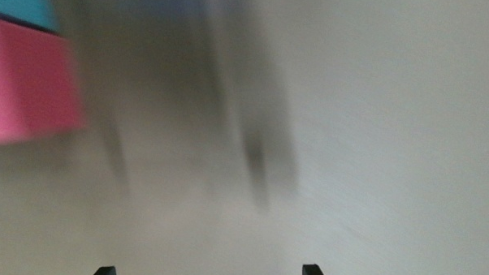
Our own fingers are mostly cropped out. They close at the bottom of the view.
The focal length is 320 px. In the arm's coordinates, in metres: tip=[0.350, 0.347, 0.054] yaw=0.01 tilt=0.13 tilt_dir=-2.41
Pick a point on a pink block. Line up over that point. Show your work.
Pink block: at (23, 96)
Going straight down, the gripper lands at: (222, 222)
Error right in the picture: about -0.096 m
Error up in the picture: about 0.089 m
Picture right, in the arm's axes = (cos(yaw), sin(yaw)) = (cos(0.01), sin(0.01)) = (1.000, 0.010)
Picture up, in the arm's axes = (-sin(yaw), cos(yaw)) = (-0.010, 1.000)
Move = error right * picture right + error up * picture up = -0.096 * (1.000, 0.010) + 0.089 * (-0.010, 1.000) = (-0.097, 0.088) m
Goal = tip + move = (0.350, 0.347) + (-0.097, 0.088) = (0.253, 0.435) m
Distance to move = sqrt((-0.097)^2 + 0.088^2) = 0.131 m
Lined up before the move (within 0.02 m)? 0.131 >= 0.02, so no
